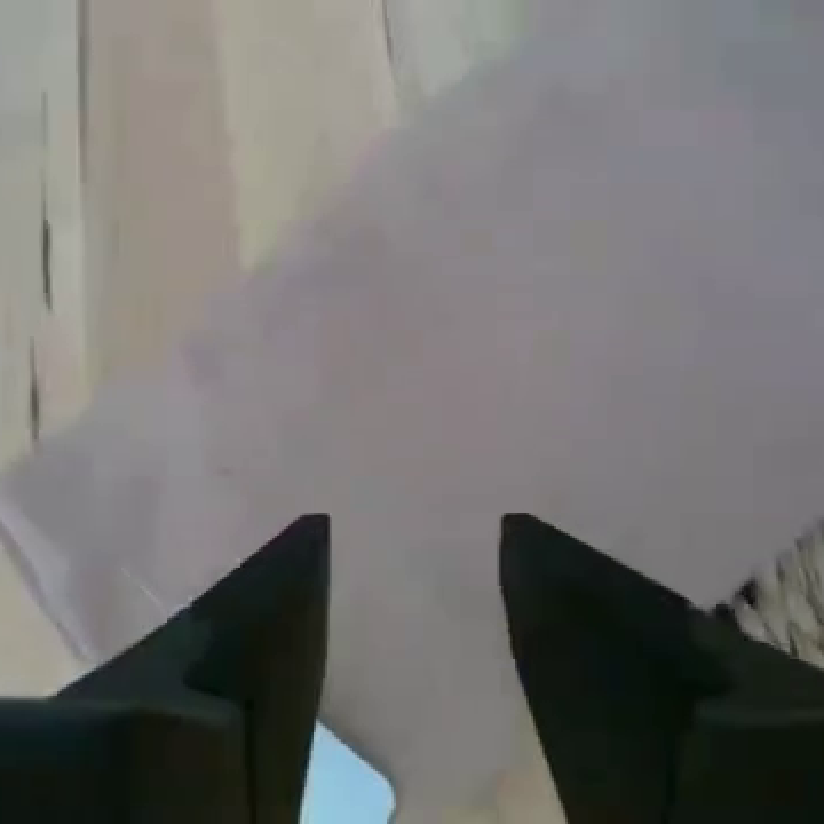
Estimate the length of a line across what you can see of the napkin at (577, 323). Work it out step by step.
True span ≈ 12.6 cm
Endpoints: (405, 129), (777, 548)
Span in pixels = sqrt((777 - 405)^2 + (548 - 129)^2) = 560 px
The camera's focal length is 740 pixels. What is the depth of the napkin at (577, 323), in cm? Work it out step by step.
Distance = focal length * true span / span in pixels = 740 * 12.6 / 560 = 16.6 cm
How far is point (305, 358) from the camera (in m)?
0.176
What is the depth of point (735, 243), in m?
0.161
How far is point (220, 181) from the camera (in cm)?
19.0
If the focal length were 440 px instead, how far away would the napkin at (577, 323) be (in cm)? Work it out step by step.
Distance = focal length * true span / span in pixels = 440 * 12.6 / 560 = 9.9 cm
